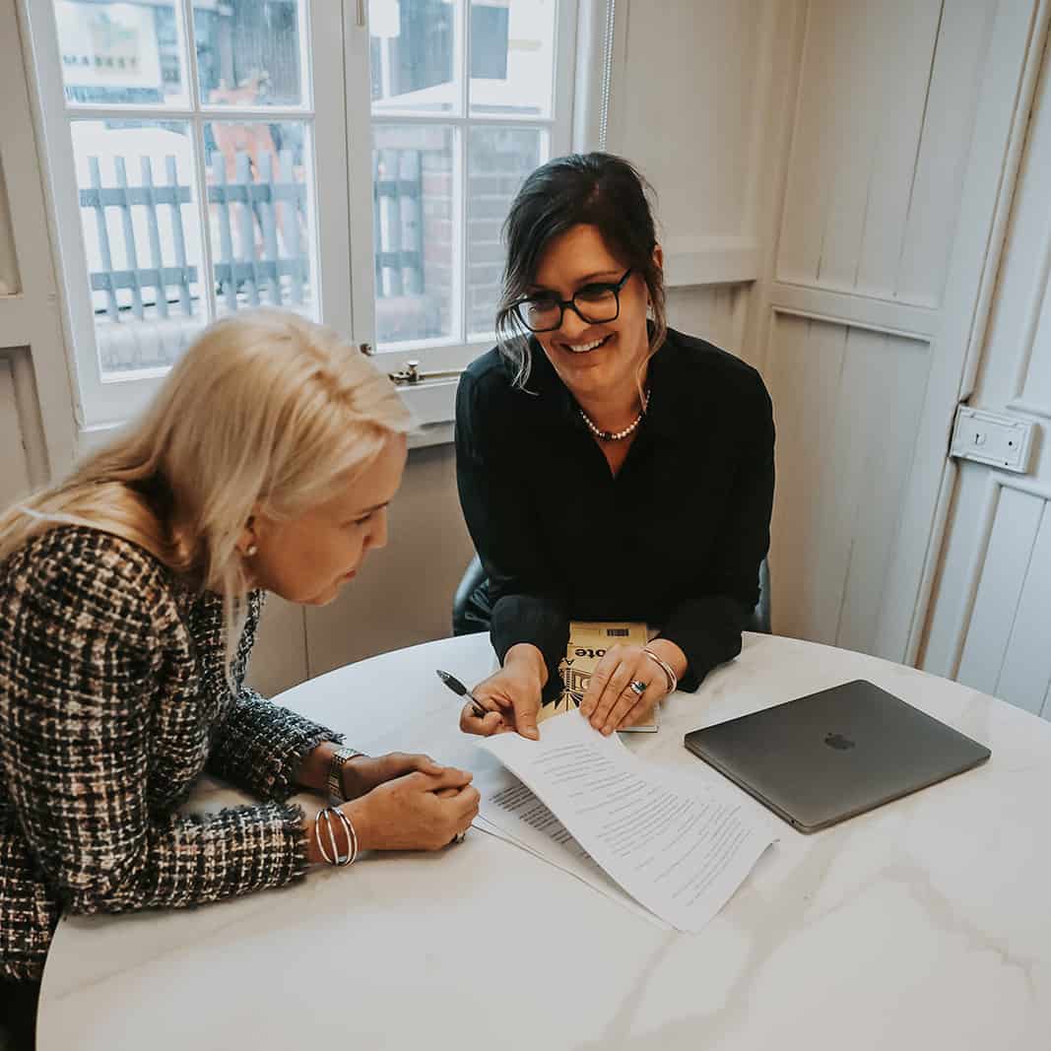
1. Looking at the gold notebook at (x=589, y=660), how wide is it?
0.4 ft
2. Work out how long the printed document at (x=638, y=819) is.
0.9 ft
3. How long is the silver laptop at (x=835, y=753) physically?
1.0 ft
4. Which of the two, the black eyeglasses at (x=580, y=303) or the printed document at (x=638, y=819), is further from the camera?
The black eyeglasses
